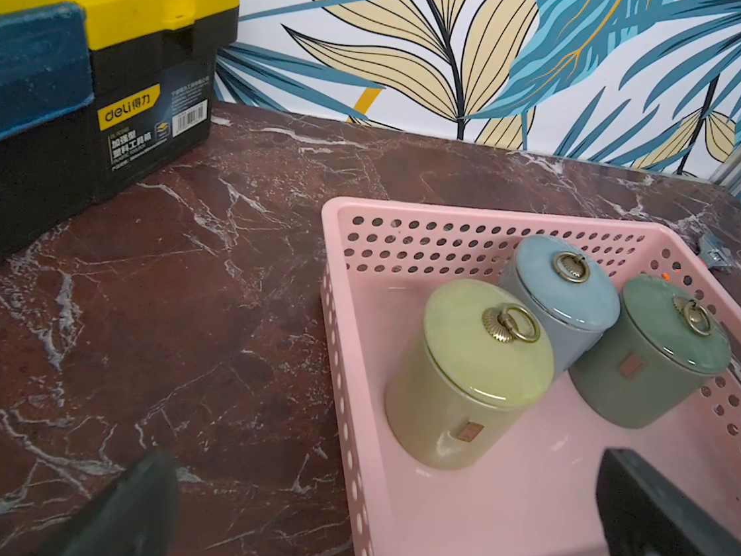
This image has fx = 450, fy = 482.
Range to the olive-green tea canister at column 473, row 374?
9 inches.
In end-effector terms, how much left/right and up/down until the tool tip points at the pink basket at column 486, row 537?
Right by 2 inches / down by 8 inches.
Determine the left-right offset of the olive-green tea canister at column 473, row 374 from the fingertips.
Right by 2 inches.
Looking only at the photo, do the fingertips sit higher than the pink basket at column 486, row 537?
Yes.
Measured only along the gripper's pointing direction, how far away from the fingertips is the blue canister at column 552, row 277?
7 inches.
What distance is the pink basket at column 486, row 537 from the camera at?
10 inches.
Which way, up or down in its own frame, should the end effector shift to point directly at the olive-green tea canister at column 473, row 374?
Down.
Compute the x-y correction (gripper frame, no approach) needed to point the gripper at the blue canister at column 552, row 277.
Right by 4 inches / down by 3 inches.
